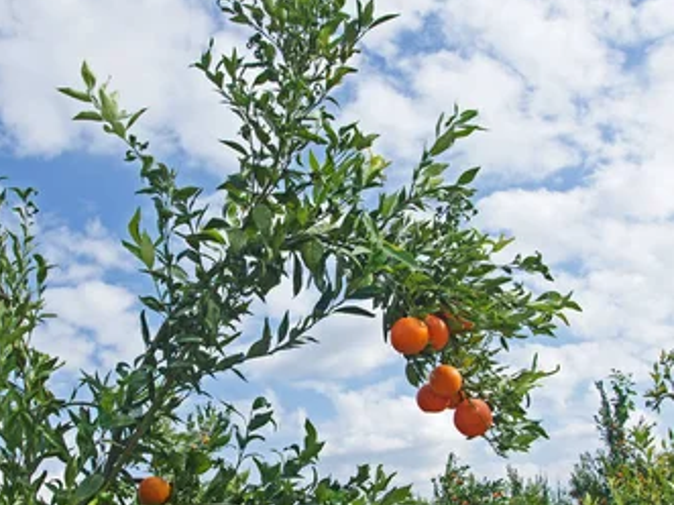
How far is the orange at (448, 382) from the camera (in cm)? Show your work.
Edges: (446, 364), (446, 399)
Real size ≈ 8.4 cm
Apparent size = 399 − 364 = 35 px
Focal length ≈ 960 px
Depth = focal length × real size / apparent size = 960 × 8.4 / 35 = 230.4 cm
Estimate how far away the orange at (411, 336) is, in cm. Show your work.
Edges: (409, 316), (409, 356)
Real size ≈ 9.2 cm
Apparent size = 356 − 316 = 40 px
Depth = focal length × real size / apparent size = 960 × 9.2 / 40 = 220.8 cm
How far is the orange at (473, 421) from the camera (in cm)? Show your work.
Edges: (472, 398), (472, 439)
Real size ≈ 10.0 cm
Apparent size = 439 − 398 = 41 px
Depth = focal length × real size / apparent size = 960 × 10.0 / 41 = 234.1 cm
